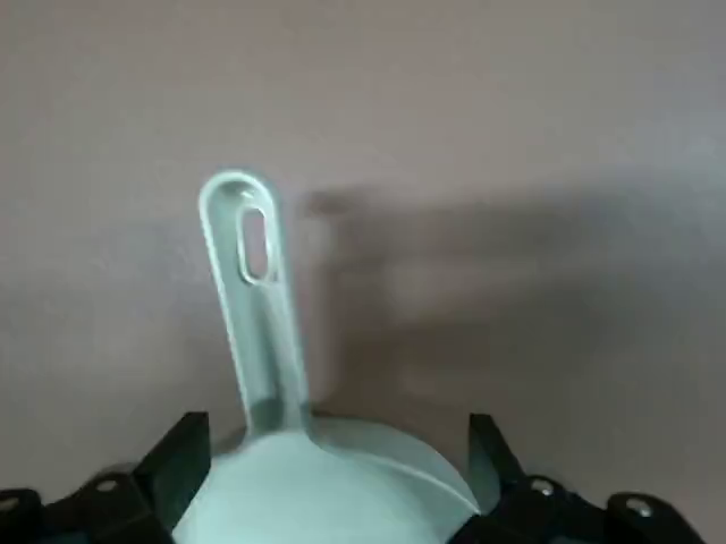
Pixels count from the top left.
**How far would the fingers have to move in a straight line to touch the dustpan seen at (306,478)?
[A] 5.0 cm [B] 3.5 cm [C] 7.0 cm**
C

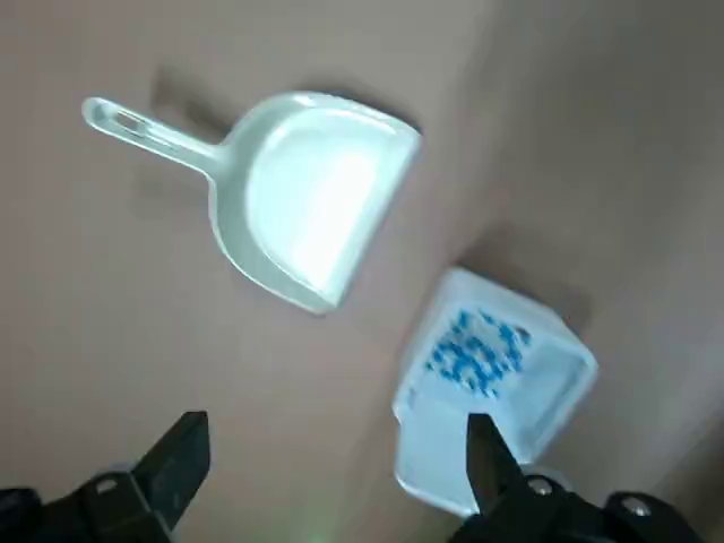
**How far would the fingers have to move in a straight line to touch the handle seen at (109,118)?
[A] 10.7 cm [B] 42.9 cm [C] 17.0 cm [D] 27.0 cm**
B

